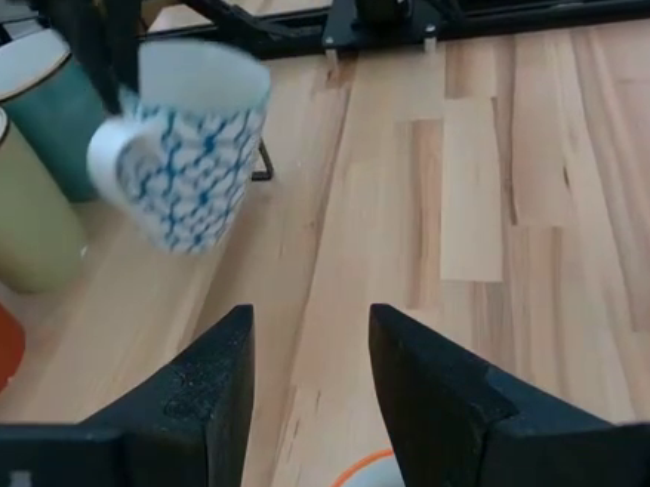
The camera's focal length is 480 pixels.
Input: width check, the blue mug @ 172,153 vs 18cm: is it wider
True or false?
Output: False.
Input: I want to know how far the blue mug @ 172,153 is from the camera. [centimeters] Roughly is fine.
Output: Approximately 23cm.
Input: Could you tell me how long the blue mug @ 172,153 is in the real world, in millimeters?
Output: Approximately 112mm.
